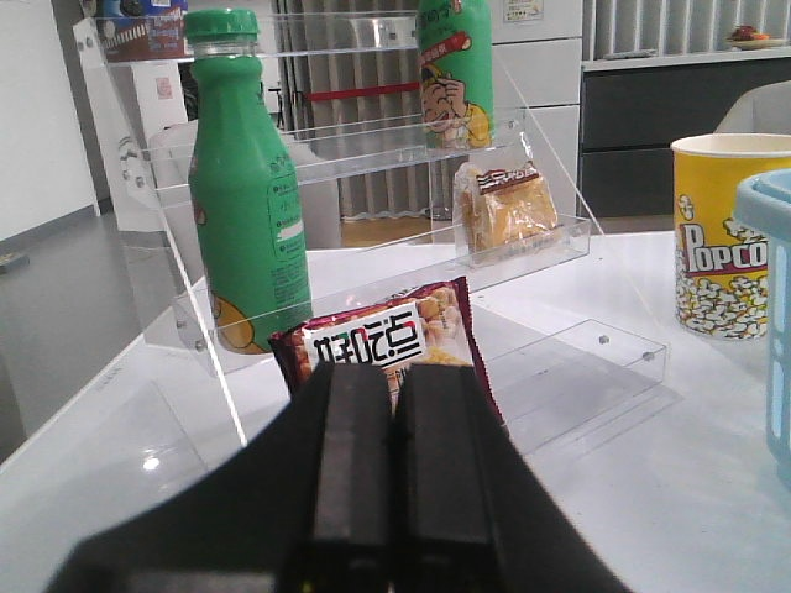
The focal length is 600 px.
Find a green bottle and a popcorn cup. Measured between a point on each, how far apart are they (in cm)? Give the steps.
Green bottle: at (247, 197), depth ~ 35.9 cm
Popcorn cup: at (728, 234), depth ~ 53.6 cm
Difference across the image ~ 37.9 cm
Depth difference = 53.6 - 35.9 = 17.7 cm
Straight-line distance = sqrt(difference across the image**2 + depth difference**2) = sqrt(37.9**2 + 17.7**2) = 41.8 cm
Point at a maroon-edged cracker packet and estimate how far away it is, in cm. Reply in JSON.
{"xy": [389, 340], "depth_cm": 37.9}
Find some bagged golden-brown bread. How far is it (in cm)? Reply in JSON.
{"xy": [503, 208], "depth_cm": 49.6}
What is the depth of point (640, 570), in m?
0.331
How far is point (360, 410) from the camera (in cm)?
9.7
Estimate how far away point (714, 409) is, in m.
0.469
